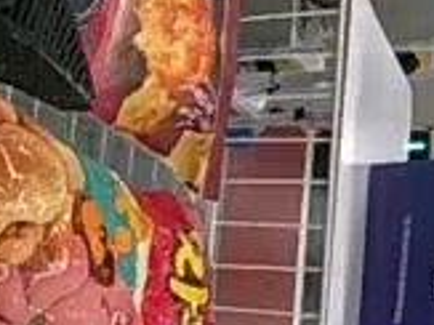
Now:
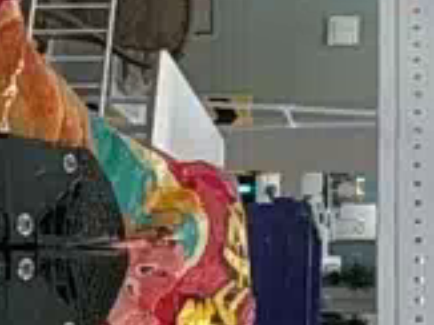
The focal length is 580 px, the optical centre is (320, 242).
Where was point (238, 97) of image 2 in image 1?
[421, 41]
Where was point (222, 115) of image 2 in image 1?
[406, 63]
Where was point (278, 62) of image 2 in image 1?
out of view
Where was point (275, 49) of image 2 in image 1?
out of view
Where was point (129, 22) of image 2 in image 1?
out of view
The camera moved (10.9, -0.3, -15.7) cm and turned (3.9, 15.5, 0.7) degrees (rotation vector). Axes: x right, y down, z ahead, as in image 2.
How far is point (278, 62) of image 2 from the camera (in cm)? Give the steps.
In image 1: out of view, so can't triangulate
Depth ≈ 233.3 cm
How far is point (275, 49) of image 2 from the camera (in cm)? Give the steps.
In image 1: out of view, so can't triangulate
Depth ≈ 234.6 cm
